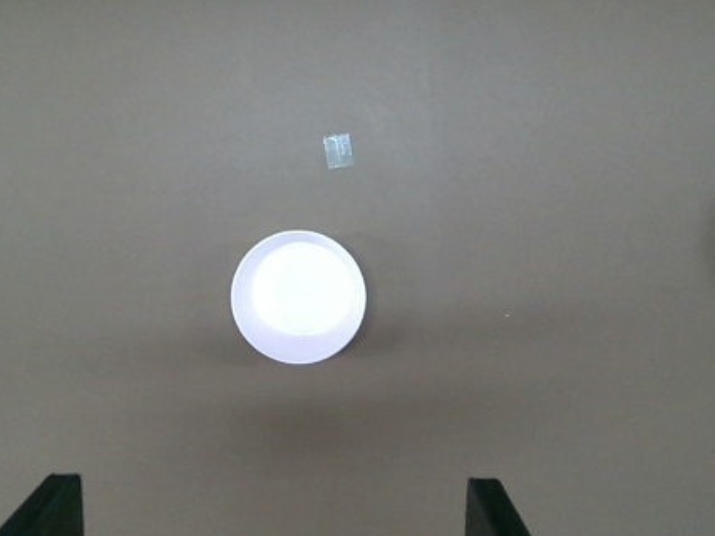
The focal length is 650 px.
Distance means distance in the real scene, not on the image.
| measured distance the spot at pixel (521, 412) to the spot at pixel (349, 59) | 36.9 cm. |
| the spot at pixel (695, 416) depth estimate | 62.9 cm. |
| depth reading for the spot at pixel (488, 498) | 14.0 cm. |
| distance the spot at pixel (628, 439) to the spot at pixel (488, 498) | 55.2 cm. |
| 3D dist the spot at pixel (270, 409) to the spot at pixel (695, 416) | 40.1 cm. |
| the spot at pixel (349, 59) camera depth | 59.6 cm. |
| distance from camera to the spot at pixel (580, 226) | 61.2 cm. |
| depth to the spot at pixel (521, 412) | 62.8 cm. |
